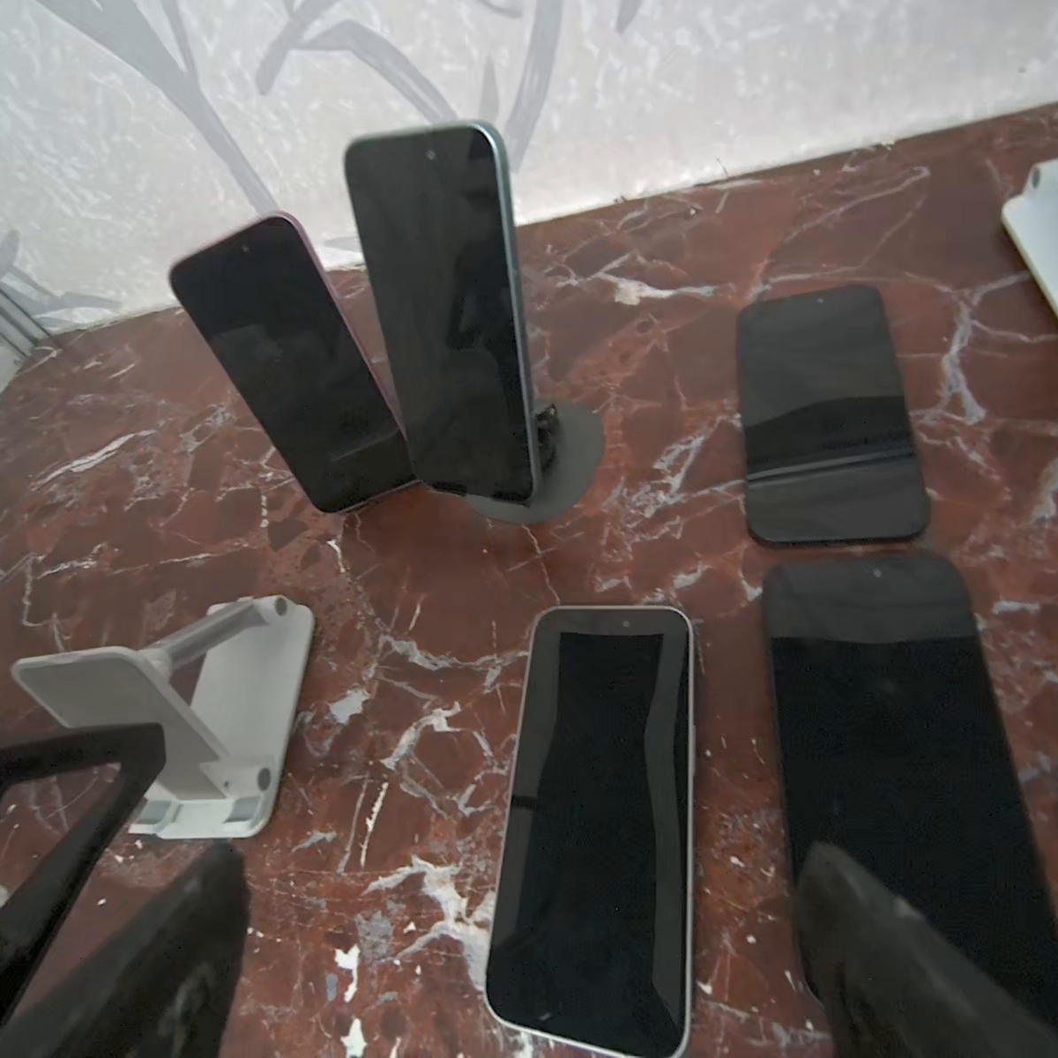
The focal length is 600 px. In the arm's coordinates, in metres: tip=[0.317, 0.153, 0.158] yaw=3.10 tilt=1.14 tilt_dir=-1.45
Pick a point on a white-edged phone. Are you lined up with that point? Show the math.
White-edged phone: pixel (597, 816)
Spot straight below the gripper: (649, 946)
Error right in the picture ≈ -0.015 m
Error up in the picture ≈ 0.039 m
Picture right, in the arm's axes = (cos(yaw), sin(yaw)) = (cos(3.10), sin(3.10)) = (-0.999, 0.042)
Picture up, in the arm's axes = (-sin(yaw), cos(yaw)) = (-0.042, -0.999)
Move = error right × picture right + error up × picture up = -0.015 × (-0.999, 0.042) + 0.039 × (-0.042, -0.999) = (0.013, -0.040) m
Goal = tip + move = (0.317, 0.153) + (0.013, -0.040) = (0.330, 0.113) m
Distance to move = √(0.013² + (-0.040)²) = 0.042 m
Lined up (within 0.02 m)? 0.042 ≥ 0.02, so no
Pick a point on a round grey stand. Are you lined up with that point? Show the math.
Round grey stand: pixel (570, 459)
Spot straight below the gripper: (649, 946)
Error right in the picture ≈ -0.014 m
Error up in the picture ≈ 0.215 m
Picture right, in the arm's axes = (cos(yaw), sin(yaw)) = (cos(3.10), sin(3.10)) = (-0.999, 0.042)
Picture up, in the arm's axes = (-sin(yaw), cos(yaw)) = (-0.042, -0.999)
Move = error right × picture right + error up × picture up = -0.014 × (-0.999, 0.042) + 0.215 × (-0.042, -0.999) = (0.005, -0.215) m
Goal = tip + move = (0.317, 0.153) + (0.005, -0.215) = (0.322, -0.062) m
Distance to move = √(0.005² + (-0.215)²) = 0.215 m
Lined up (within 0.02 m)? 0.215 ≥ 0.02, so no
